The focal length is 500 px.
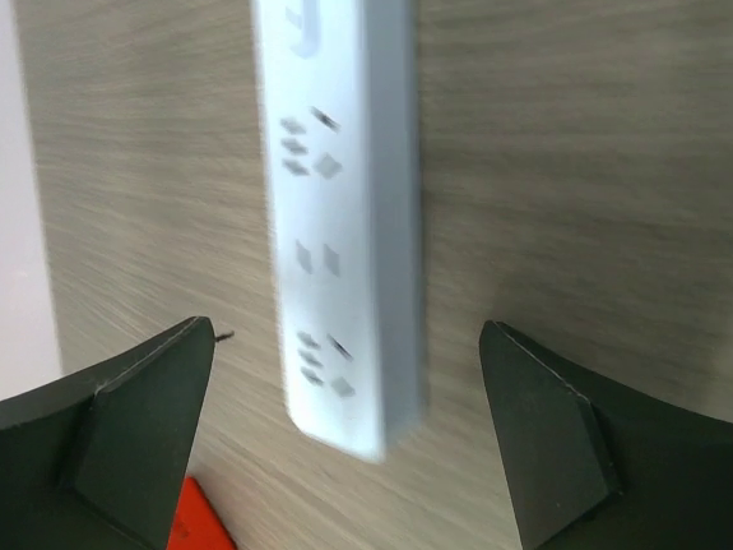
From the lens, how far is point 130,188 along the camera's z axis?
0.291 meters

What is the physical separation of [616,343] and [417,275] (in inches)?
2.46

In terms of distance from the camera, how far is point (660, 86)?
11.4 centimetres

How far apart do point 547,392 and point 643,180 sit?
0.189ft

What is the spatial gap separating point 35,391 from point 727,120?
14.8cm

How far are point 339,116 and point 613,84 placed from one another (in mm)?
70

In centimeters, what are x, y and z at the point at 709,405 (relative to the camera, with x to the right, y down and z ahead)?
(8.1, 3.1, 11.9)

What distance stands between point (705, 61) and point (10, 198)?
1.628 feet

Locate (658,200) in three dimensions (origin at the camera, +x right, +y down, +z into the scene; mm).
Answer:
(69, -17, 118)

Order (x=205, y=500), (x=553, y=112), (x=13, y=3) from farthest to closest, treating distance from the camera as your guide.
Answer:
(x=13, y=3), (x=205, y=500), (x=553, y=112)

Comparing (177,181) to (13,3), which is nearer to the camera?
(177,181)

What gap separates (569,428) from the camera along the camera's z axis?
0.300 feet

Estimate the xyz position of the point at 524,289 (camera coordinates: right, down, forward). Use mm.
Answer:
(45, 4, 144)

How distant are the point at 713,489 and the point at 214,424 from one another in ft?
0.851

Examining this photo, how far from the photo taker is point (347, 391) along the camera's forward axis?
0.527ft

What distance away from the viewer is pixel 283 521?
0.814 feet

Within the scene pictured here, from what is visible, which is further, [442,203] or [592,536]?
[442,203]

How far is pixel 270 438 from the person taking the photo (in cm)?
24.2

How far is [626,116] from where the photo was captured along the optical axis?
0.119m

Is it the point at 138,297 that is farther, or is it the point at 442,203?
the point at 138,297

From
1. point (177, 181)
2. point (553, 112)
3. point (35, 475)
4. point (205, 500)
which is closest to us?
point (35, 475)

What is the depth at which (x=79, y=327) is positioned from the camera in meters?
0.392

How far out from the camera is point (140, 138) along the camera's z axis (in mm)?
273
